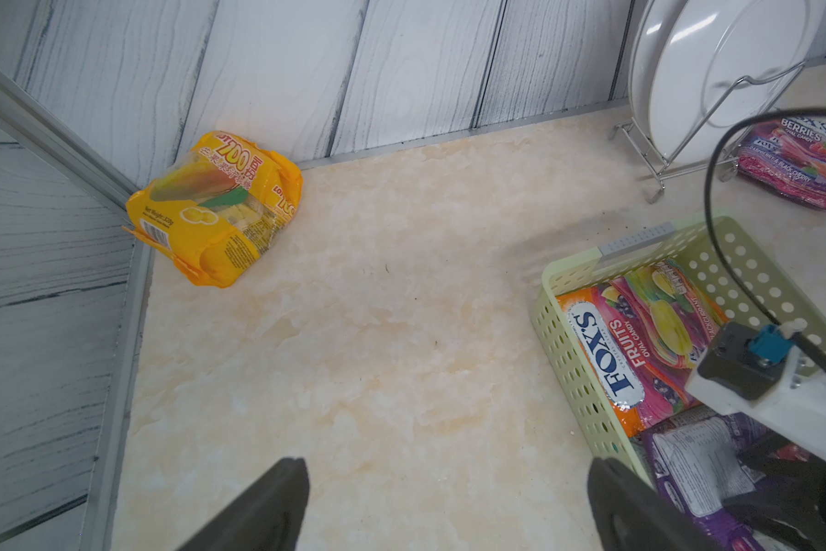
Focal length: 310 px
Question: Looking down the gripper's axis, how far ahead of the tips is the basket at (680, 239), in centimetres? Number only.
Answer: 23.8

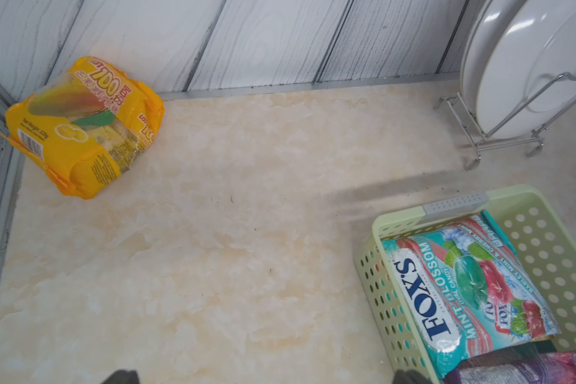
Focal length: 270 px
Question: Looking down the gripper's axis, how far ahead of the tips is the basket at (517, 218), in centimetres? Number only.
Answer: 23.3

